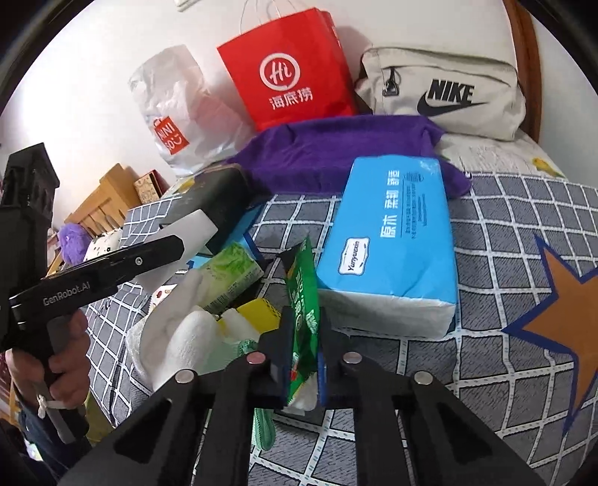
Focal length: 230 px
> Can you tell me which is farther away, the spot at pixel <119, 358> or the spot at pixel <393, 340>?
The spot at pixel <119, 358>
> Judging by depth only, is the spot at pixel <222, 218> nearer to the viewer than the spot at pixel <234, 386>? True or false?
False
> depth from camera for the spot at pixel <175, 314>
Approximately 130 mm
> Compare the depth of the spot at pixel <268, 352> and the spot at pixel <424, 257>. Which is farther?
The spot at pixel <424, 257>
